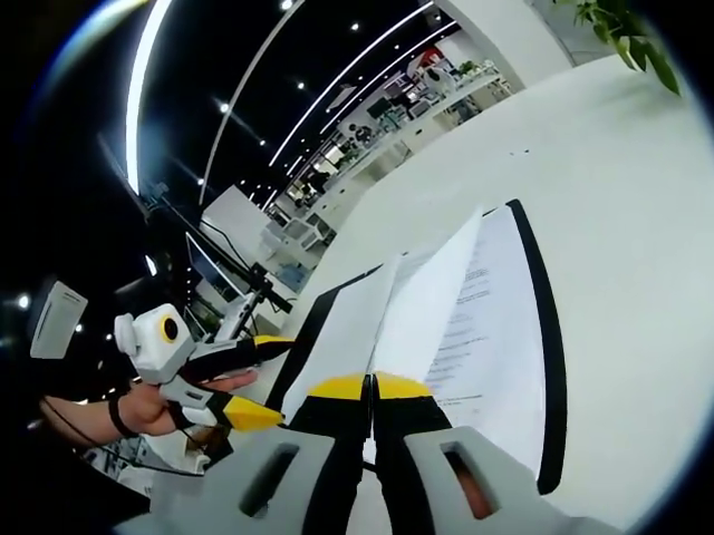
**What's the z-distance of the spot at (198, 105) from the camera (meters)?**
1.884 m.

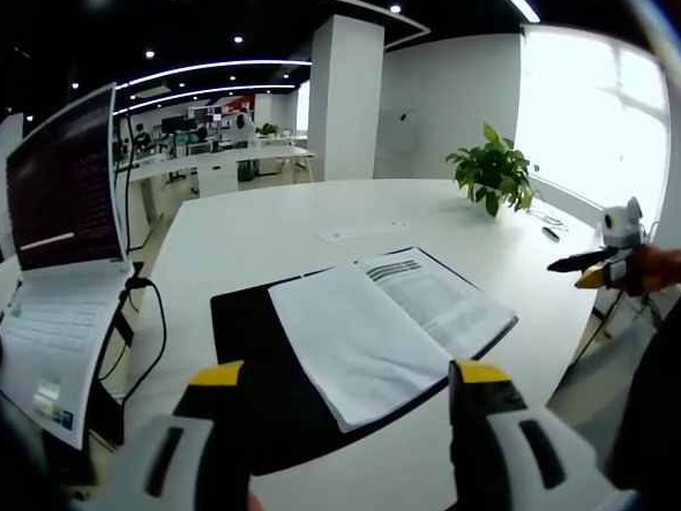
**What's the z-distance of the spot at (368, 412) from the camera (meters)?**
0.239 m.

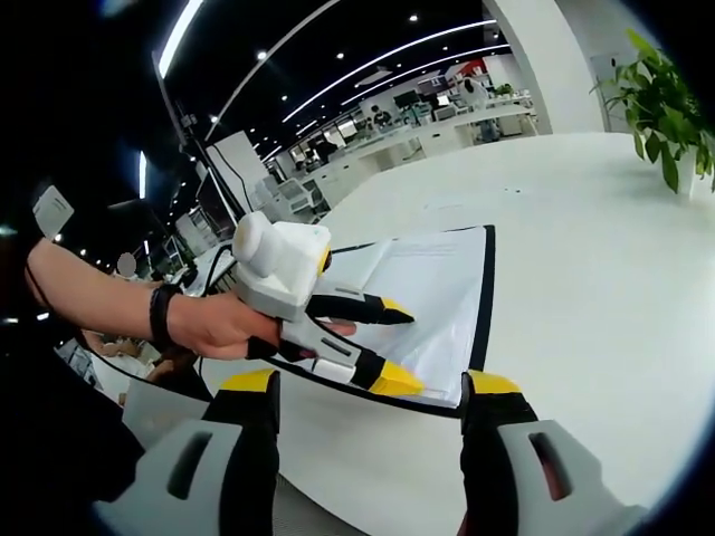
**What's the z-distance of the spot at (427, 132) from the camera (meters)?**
2.050 m.

